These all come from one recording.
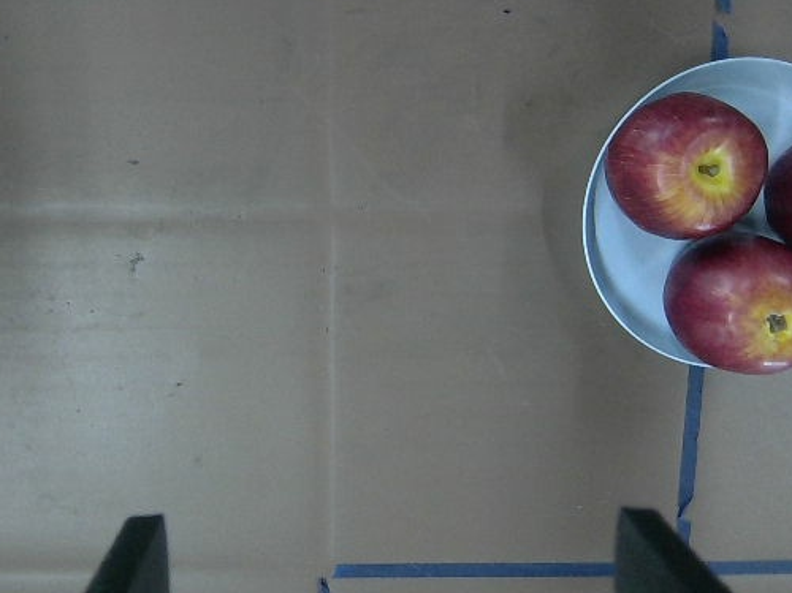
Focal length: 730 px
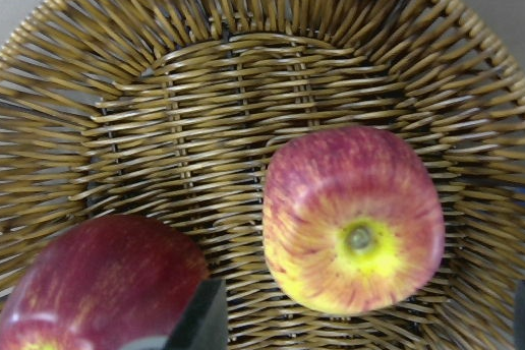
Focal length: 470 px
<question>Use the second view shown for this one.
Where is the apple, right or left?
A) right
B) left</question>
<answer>A)</answer>
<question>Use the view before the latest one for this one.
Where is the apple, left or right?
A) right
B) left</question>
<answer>A)</answer>
